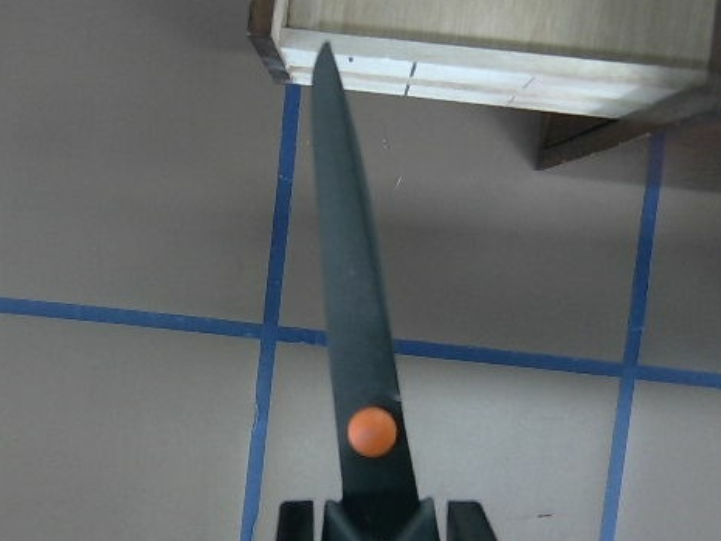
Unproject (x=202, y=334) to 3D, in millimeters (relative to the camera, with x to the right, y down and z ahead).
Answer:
(-102, 41, 459)

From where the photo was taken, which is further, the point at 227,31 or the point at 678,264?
the point at 678,264

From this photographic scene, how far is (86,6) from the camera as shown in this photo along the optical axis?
0.44 m

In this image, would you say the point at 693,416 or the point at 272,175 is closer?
the point at 272,175

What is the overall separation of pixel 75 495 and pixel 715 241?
0.45 meters

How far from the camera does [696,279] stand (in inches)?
19.23

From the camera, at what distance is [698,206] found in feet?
1.59

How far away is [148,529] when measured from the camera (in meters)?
0.46

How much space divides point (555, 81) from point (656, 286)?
0.760ft

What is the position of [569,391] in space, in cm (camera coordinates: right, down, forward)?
(13.9, 8.1, 48.4)

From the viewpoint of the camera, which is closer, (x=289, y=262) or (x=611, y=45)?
(x=611, y=45)

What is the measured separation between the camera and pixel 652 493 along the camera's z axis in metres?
0.49

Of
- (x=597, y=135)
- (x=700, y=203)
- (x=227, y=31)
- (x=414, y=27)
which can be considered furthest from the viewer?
(x=700, y=203)

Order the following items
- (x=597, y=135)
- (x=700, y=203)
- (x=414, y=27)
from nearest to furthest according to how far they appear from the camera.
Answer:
(x=414, y=27) < (x=597, y=135) < (x=700, y=203)

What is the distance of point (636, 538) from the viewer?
49.3 centimetres

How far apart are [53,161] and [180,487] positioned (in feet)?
0.74

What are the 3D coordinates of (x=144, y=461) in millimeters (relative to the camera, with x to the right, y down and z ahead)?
(-141, 125, 460)

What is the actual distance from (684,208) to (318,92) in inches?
14.94

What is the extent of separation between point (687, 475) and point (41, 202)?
46.4 centimetres

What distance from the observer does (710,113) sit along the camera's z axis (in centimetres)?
27.9

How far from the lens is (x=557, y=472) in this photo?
1.594ft

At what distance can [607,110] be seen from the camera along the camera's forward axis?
34.5 centimetres

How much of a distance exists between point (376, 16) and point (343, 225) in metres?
0.21
